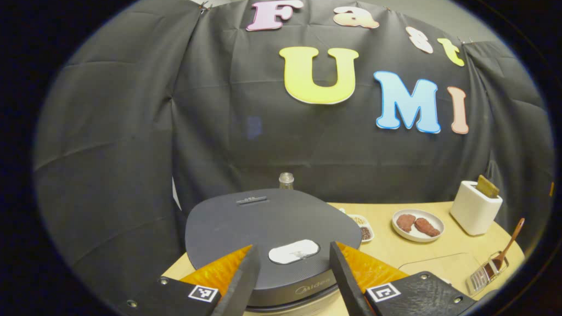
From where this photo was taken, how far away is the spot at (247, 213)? 0.230m
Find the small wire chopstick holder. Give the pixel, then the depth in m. not in view
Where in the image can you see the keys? can't see any keys
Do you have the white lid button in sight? yes
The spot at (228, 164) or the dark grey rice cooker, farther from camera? the spot at (228, 164)
